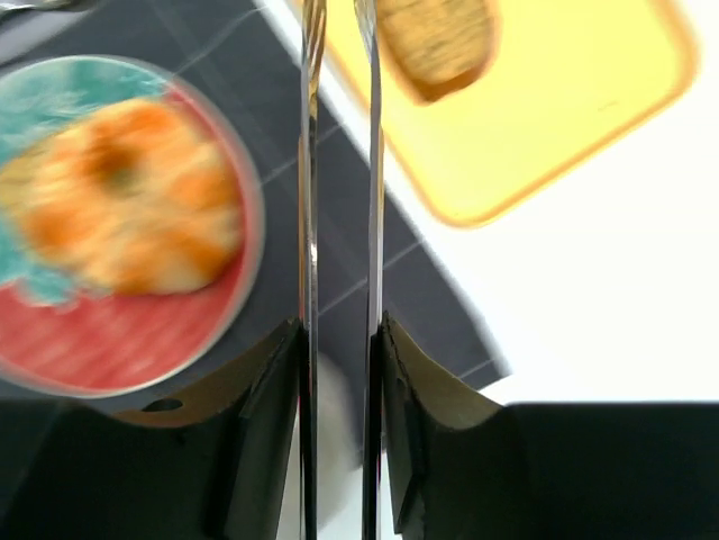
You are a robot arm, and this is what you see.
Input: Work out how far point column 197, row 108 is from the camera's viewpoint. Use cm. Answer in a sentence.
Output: Along the camera's viewing axis, point column 197, row 108 is 27.7 centimeters out.
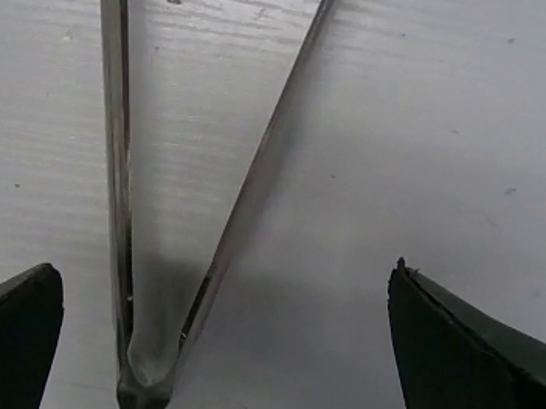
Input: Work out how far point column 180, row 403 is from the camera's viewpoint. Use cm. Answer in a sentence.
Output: Along the camera's viewing axis, point column 180, row 403 is 21.4 centimeters out.
